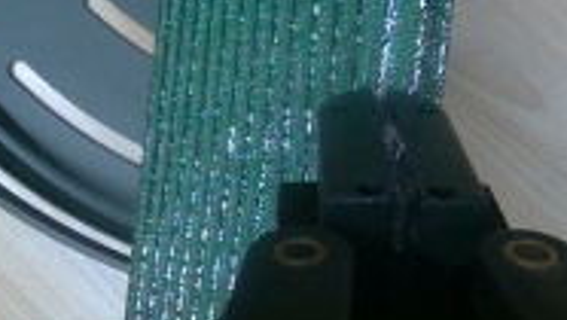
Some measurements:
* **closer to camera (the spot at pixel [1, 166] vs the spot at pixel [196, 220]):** the spot at pixel [196, 220]
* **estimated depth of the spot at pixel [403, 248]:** 8.1 cm
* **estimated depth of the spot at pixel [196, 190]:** 17.1 cm
